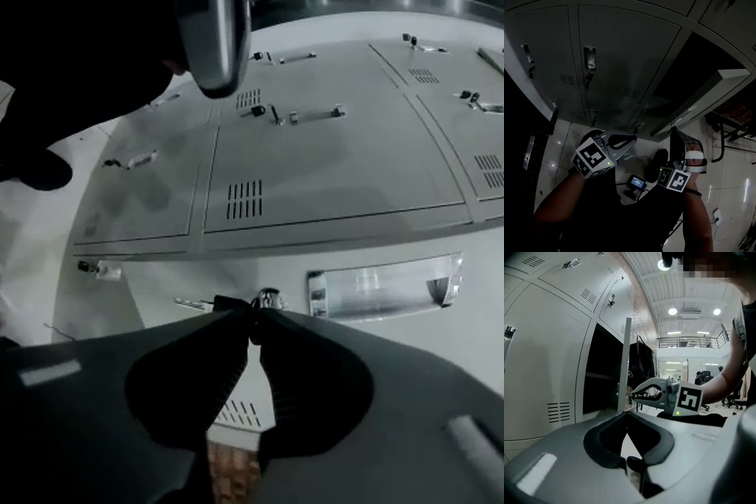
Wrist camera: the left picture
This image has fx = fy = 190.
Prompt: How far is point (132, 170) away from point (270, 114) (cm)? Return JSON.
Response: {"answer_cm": 37.4}

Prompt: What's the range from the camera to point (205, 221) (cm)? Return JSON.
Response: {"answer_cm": 31.9}

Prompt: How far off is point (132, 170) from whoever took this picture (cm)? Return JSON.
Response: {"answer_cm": 43.6}

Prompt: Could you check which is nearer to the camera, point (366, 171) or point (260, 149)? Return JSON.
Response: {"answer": "point (366, 171)"}

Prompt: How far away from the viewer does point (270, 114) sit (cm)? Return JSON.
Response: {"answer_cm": 34.1}

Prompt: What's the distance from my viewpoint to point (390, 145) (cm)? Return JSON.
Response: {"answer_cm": 24.8}

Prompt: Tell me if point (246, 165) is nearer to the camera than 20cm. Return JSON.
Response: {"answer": false}

